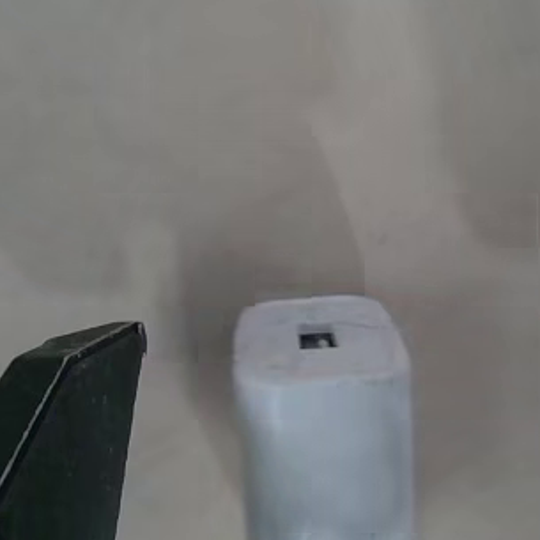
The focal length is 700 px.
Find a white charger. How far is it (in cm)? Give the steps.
Position in the image: (321, 365)
Endpoints: (247, 495), (411, 482)
Size in the image = √((411 - 247)² + (495 - 482)²) = 165 px
Actual size ≈ 2.2 cm
Depth = focal length × actual size / size in the image = 700 × 2.2 / 165 = 9.3 cm
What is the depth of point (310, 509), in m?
0.09
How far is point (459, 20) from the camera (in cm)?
10.7
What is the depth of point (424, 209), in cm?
11.4
